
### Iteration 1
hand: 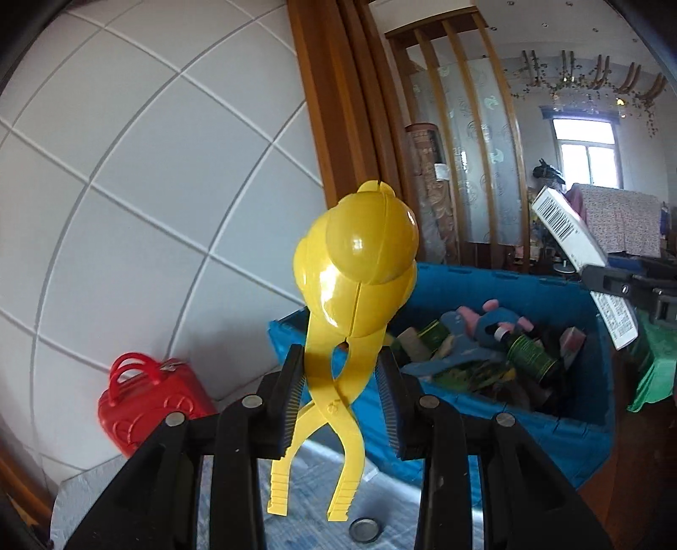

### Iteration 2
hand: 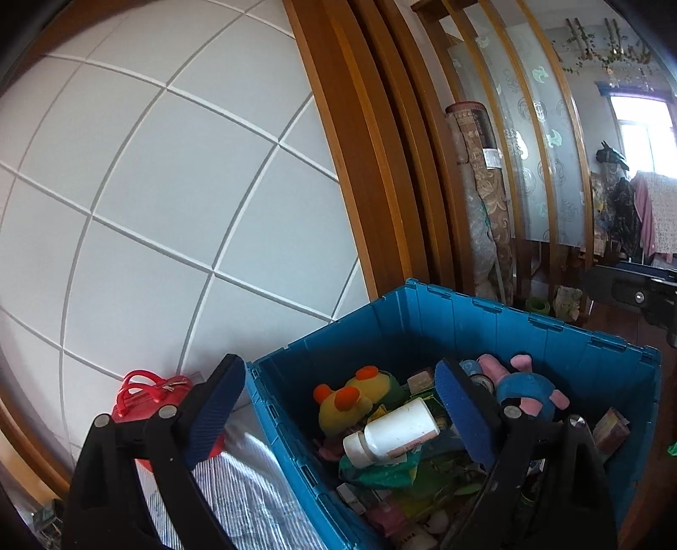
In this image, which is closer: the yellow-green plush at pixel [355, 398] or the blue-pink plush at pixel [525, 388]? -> blue-pink plush
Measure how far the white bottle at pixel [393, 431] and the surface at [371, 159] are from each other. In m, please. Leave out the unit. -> 0.715
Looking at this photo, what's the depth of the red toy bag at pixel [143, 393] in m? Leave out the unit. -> 0.504
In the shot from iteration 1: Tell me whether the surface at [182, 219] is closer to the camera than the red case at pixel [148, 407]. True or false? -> false
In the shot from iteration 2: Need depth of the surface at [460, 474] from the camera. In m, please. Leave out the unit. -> 0.231
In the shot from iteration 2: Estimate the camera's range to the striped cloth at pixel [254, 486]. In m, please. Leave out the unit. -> 0.464
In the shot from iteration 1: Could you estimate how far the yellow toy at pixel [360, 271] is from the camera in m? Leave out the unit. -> 0.097
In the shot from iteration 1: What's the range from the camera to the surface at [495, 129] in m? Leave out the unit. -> 1.085
